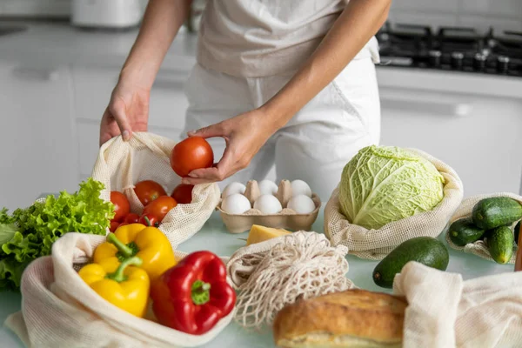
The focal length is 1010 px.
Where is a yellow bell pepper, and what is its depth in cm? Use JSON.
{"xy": [137, 247], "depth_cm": 131.7}
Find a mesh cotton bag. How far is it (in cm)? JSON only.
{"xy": [394, 229], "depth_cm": 147.9}
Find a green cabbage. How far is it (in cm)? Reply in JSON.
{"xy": [388, 186], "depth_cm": 151.2}
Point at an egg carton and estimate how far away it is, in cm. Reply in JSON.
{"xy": [271, 219], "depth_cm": 154.2}
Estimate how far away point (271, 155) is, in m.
1.961
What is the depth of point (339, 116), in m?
1.854
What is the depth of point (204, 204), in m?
1.538
